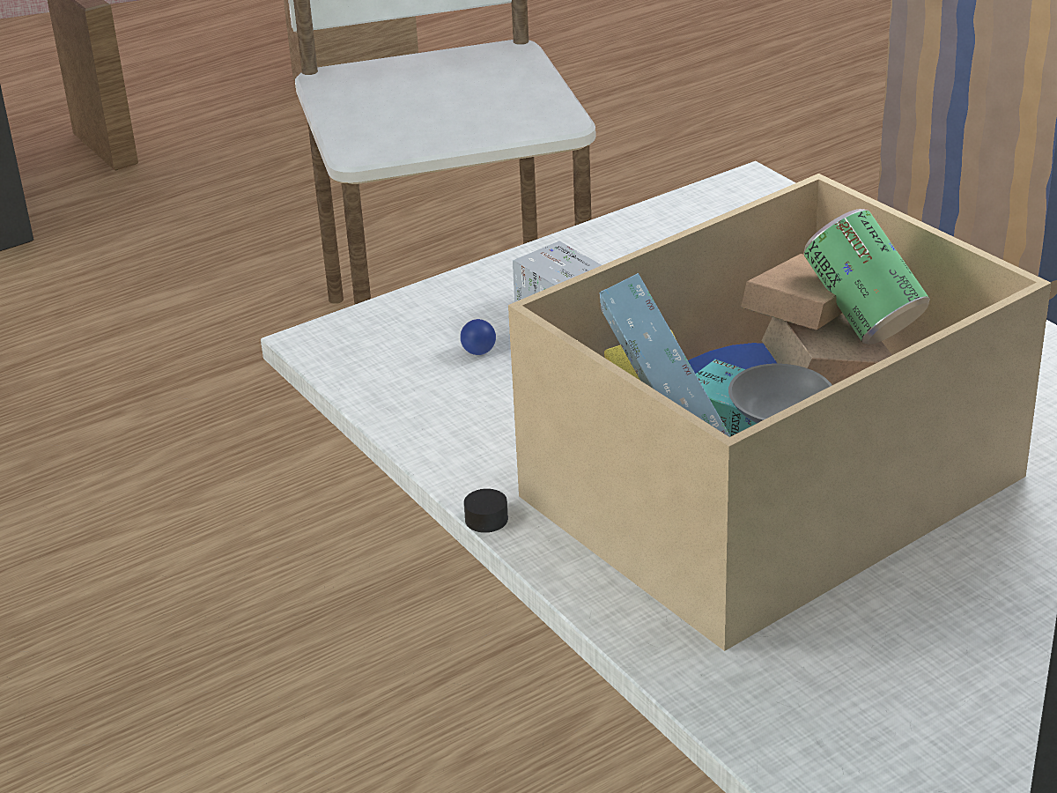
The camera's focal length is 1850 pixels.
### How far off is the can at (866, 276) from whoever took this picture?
About 1.71m from the camera.

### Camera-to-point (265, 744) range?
2.48m.

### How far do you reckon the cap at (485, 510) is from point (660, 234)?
roughly 0.61m

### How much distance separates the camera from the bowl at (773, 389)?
It's 1.70m away.

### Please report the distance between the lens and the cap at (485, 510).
Around 1.77m.

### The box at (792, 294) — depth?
1.71m or so.

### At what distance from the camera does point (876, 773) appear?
Approximately 1.49m.

